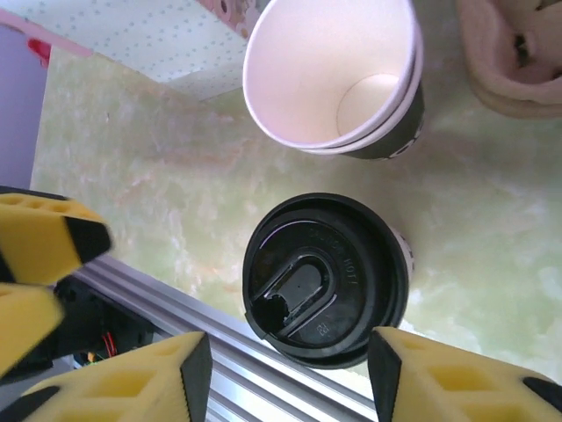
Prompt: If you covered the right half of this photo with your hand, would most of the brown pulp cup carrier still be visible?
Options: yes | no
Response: no

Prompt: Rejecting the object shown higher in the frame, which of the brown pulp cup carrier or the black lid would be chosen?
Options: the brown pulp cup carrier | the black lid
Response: the black lid

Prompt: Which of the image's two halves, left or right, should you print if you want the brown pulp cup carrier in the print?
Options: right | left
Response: right

